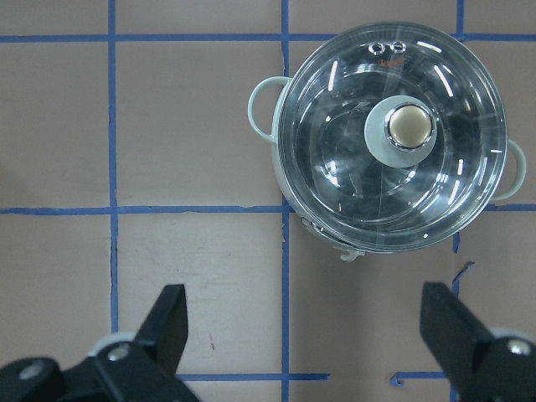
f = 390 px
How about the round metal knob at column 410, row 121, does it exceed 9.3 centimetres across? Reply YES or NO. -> NO.
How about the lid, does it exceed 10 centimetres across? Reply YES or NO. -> YES.
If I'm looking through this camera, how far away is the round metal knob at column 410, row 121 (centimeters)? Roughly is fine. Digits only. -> 35
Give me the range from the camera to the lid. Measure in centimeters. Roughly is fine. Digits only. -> 35
